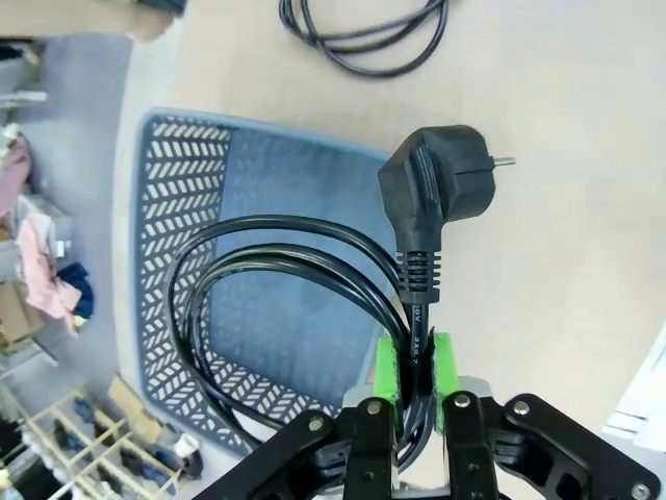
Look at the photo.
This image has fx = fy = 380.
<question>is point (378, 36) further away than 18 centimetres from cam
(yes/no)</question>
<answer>Yes.</answer>
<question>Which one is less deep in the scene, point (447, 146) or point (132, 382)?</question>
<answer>Point (447, 146).</answer>
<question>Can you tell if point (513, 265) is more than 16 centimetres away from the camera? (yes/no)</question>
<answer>Yes.</answer>
